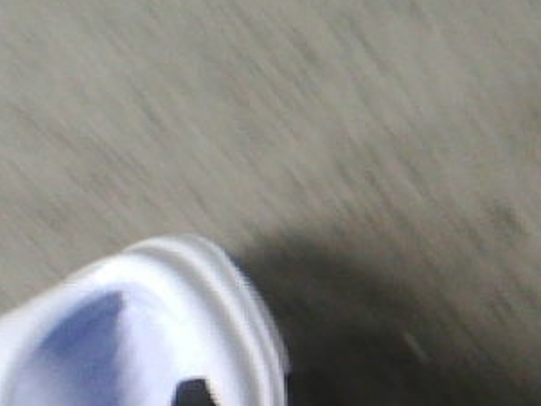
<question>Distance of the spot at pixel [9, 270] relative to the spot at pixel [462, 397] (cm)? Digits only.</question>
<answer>16.9</answer>
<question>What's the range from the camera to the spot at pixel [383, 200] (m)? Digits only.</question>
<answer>0.192</answer>
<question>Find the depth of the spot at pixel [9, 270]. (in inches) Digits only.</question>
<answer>11.1</answer>
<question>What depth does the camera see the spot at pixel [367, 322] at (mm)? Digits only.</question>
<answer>184</answer>
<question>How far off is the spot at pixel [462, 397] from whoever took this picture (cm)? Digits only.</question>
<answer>16.5</answer>
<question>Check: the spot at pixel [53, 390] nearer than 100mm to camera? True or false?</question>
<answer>false</answer>
